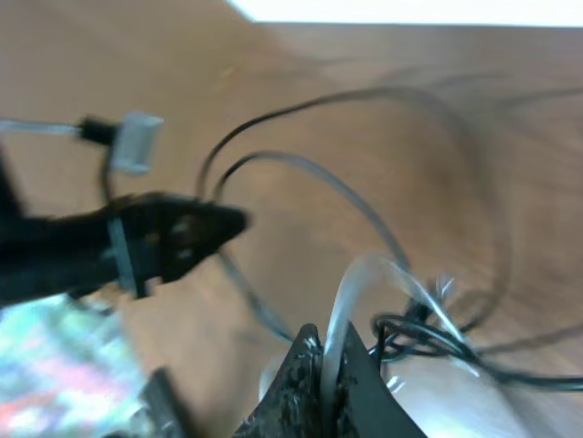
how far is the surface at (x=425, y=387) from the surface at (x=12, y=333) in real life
My estimate is 0.990 m.
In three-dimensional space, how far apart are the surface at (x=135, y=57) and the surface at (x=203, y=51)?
Roughly 0.153 m.
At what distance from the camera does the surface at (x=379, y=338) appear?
About 0.458 m.
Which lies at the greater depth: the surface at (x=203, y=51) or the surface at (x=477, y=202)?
The surface at (x=203, y=51) is the more distant one.
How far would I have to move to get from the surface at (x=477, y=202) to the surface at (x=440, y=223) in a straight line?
About 0.048 m, straight-line.
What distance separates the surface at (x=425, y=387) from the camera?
Looks like 0.409 m.
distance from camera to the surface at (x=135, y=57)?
I'd estimate 0.873 m.
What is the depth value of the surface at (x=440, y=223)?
0.455 m from the camera.
